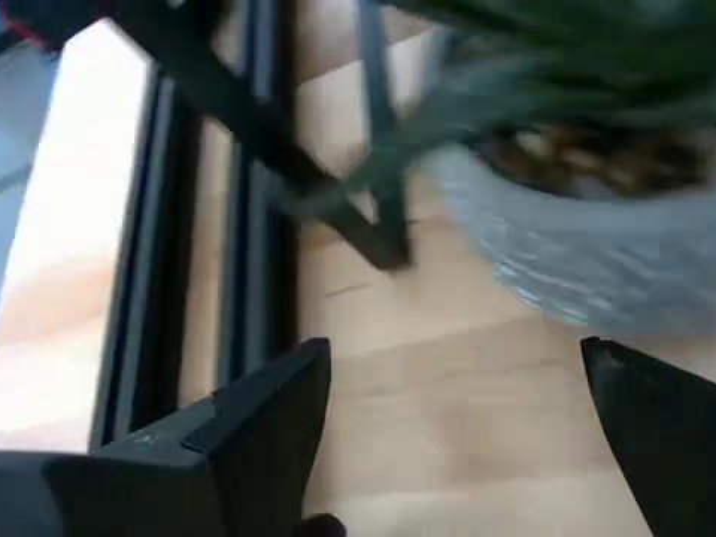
What's the distance from my viewpoint to pixel (x=437, y=460)? [mm] Leave out the unit. 140
Estimate how far from the lens pixel (x=343, y=434) is. [mm] Leave out the unit. 157
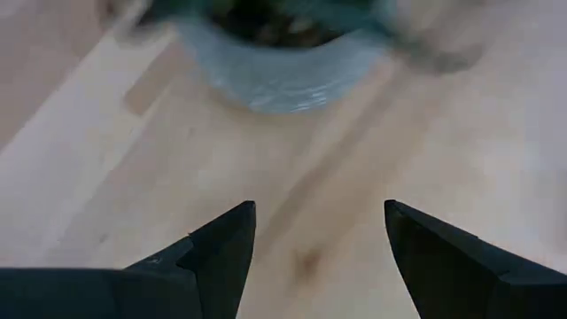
What's the distance from my viewpoint to pixel (x=82, y=258)? [mm] Leave out the unit. 142
Estimate how far from the lens pixel (x=546, y=69) is. [mm] Leave out the unit. 163
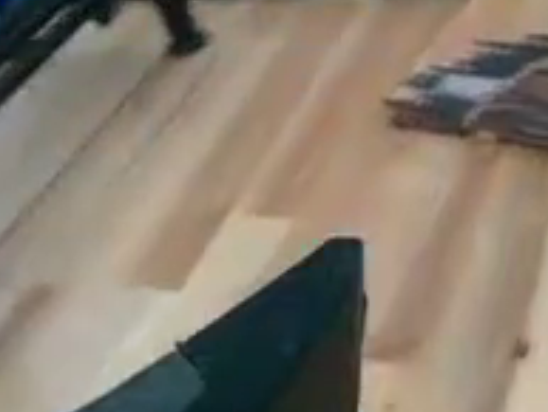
What's the distance from my viewpoint to pixel (x=168, y=336)? [mm] Leave out the unit. 429
Estimate how far from the lens pixel (x=134, y=134) is. [mm] Leave out the unit. 569
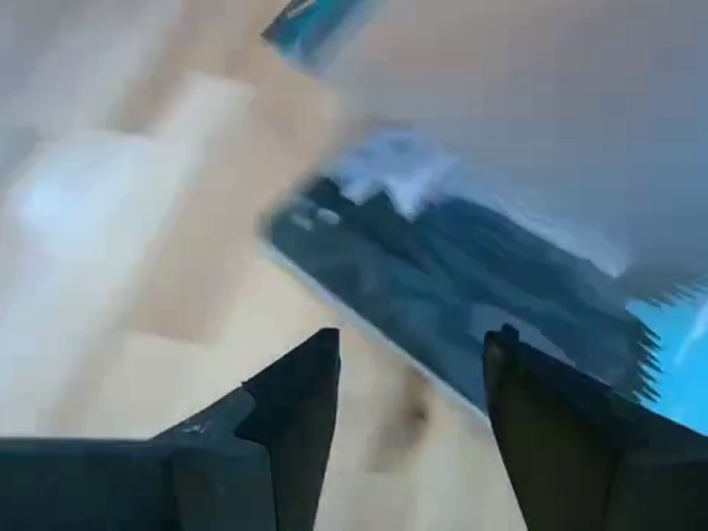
What's the distance from my viewpoint to pixel (x=382, y=112)? [mm] Leave out the unit. 259
Estimate how far from the lens pixel (x=348, y=155) is. [mm] Leave out the unit. 245
